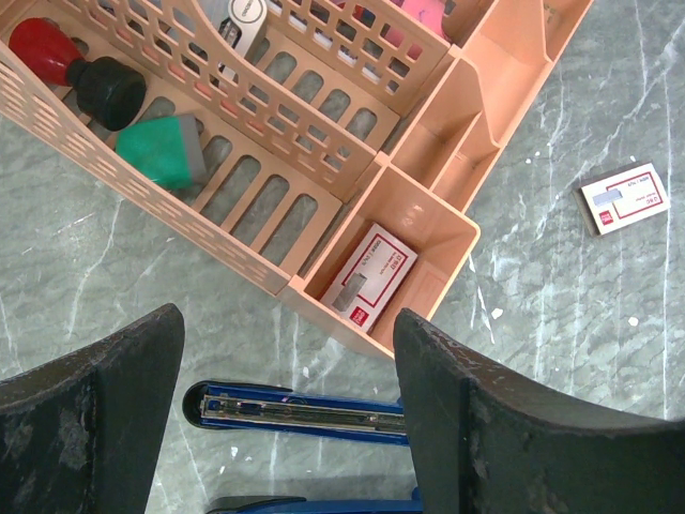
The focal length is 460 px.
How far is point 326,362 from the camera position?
0.310 meters

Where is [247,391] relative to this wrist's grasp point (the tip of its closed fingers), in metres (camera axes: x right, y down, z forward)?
(-0.042, 0.066, 0.138)

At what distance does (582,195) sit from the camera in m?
0.367

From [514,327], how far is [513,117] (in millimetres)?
148

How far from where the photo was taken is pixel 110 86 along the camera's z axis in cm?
26.2

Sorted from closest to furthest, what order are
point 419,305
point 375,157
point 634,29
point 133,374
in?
point 133,374 → point 375,157 → point 419,305 → point 634,29

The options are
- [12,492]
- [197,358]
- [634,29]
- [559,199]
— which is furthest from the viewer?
[634,29]

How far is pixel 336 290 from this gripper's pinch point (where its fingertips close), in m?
0.155

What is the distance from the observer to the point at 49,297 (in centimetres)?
27.7

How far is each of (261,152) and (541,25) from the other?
20.3 centimetres

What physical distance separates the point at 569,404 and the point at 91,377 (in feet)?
0.274

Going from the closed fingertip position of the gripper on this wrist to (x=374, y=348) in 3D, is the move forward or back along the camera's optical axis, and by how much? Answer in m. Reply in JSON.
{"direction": "forward", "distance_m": 0.089}

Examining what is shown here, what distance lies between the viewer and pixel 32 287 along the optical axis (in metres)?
0.276

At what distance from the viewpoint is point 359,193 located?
26.4 centimetres

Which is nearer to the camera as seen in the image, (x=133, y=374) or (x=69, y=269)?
(x=133, y=374)

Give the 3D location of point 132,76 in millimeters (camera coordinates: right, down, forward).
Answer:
(-129, -110, 272)

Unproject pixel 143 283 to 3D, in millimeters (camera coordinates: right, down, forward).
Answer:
(-129, 17, 291)

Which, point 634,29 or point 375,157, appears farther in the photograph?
point 634,29

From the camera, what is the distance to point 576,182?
0.375 meters

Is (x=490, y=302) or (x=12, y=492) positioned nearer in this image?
(x=12, y=492)

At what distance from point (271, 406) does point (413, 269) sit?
12.9 centimetres

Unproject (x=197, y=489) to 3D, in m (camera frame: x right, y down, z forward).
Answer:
(-0.091, 0.146, 0.280)

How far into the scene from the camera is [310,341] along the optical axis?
1.016 ft

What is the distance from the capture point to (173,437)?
11.09 inches

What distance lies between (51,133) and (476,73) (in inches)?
9.57

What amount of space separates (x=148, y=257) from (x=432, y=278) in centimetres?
18.1

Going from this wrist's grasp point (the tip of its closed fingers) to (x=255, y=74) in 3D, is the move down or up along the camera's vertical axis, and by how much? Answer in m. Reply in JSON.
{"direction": "up", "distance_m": 0.113}
